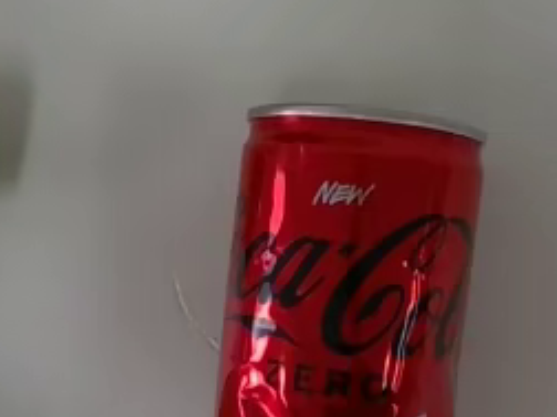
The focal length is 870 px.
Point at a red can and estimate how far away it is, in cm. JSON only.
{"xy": [341, 371], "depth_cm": 16.5}
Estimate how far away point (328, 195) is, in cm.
16.5
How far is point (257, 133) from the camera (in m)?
0.176
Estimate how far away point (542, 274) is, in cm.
21.0
